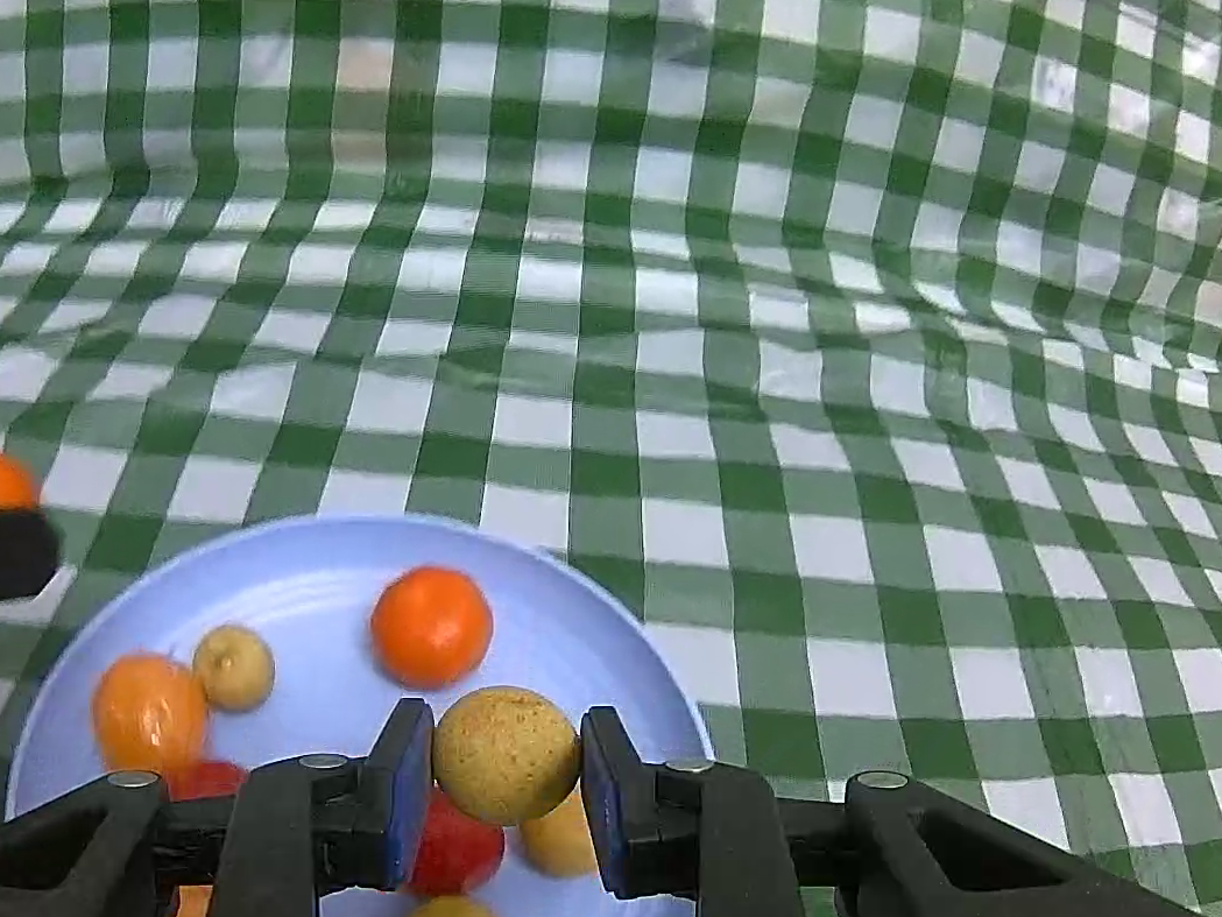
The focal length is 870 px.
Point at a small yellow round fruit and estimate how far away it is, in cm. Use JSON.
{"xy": [234, 667], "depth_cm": 24.9}
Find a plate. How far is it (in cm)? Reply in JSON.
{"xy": [305, 583], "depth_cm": 28.8}
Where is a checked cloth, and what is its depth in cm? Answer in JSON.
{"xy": [862, 198], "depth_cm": 48.6}
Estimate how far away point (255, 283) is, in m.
0.433
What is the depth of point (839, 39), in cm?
42.9
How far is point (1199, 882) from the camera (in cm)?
22.4
